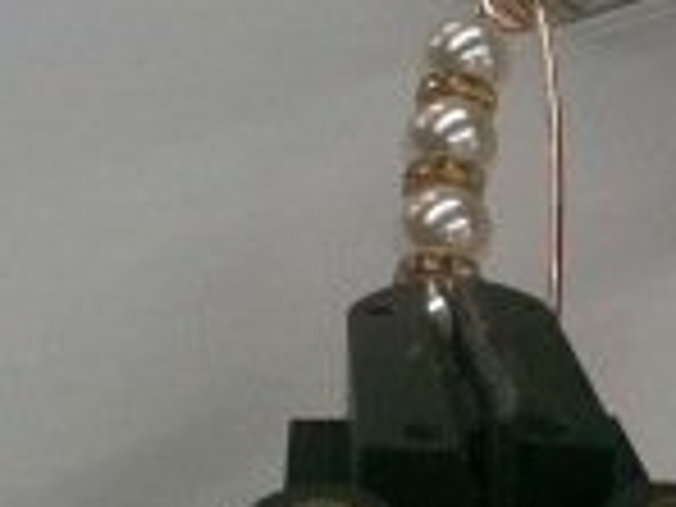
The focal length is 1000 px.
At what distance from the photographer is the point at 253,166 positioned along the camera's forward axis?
0.203 meters

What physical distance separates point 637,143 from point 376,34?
67 mm

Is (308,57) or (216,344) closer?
(216,344)

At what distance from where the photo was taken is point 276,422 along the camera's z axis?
0.156 metres

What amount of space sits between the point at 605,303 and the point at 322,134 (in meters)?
0.069

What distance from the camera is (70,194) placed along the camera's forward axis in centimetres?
19.2

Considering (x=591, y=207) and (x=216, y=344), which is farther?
(x=591, y=207)

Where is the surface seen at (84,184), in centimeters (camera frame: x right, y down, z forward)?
(-4.9, -1.3, 19.5)

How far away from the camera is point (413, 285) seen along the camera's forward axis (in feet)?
0.345

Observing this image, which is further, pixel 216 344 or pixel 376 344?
pixel 216 344

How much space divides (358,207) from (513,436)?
0.122 meters

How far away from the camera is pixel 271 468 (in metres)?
0.149

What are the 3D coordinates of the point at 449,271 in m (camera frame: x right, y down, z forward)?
(0.012, 0.002, 0.105)

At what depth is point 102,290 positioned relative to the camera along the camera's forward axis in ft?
0.573

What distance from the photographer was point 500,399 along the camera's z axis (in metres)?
0.082

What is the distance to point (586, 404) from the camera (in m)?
0.081

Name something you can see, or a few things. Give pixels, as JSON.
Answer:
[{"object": "pearl-and-gold-wire earring", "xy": [454, 148]}]

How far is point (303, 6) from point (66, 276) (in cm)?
10.5
